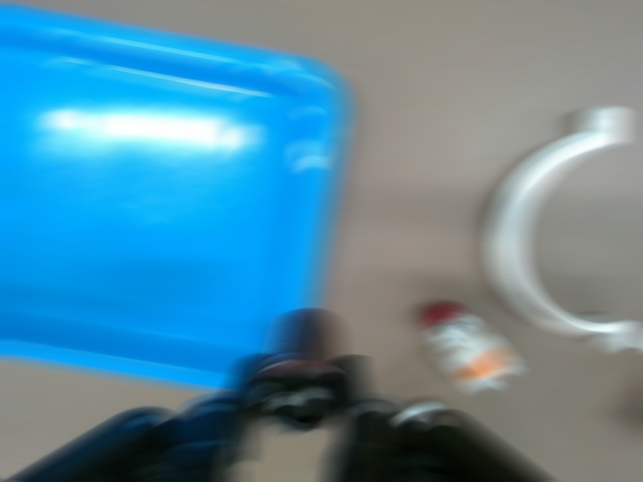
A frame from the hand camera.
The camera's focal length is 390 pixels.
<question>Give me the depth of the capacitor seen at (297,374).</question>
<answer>approx. 13.2 centimetres</answer>
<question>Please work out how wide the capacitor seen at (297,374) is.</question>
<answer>approx. 2.7 centimetres</answer>
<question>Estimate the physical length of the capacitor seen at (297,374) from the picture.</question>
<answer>approx. 5.0 centimetres</answer>
